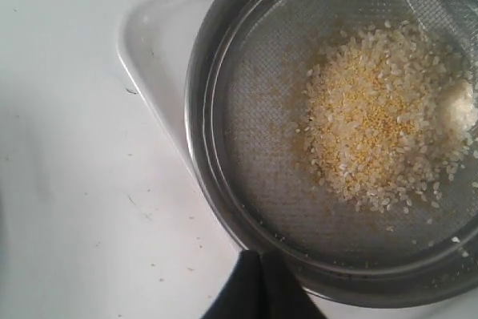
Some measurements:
On which side, left or right, of the fingers is the grains @ (376, 120)?
=> right
State the gripper-frame displacement from the fingertips to the white tray @ (156, 67). Give it in centimeters. Just the number. Count right and up and forward as positive.
=> (-6.6, +4.6, +16.6)
In the end effector frame, what up/down move lines me up with the grains @ (376, 120), in centimeters? Just the number. Count up as positive.
=> +1.9
Checking: how far is the grains @ (376, 120) from my camera right now, in centimeters? Just the number.
=> 23.7
